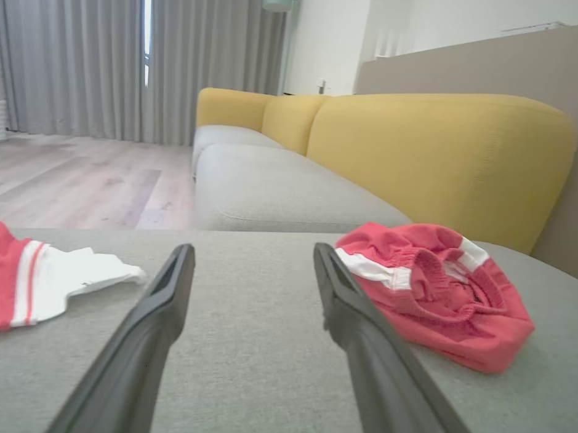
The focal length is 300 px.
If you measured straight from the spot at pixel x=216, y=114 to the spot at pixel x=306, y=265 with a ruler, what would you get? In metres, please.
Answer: 2.667 metres
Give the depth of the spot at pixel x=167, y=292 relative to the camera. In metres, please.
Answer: 0.081 metres
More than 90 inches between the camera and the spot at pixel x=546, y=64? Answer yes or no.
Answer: no
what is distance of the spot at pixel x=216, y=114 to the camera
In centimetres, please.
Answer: 276.0 centimetres
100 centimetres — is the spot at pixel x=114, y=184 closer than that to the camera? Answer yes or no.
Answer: no
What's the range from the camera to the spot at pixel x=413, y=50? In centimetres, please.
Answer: 181.6 centimetres
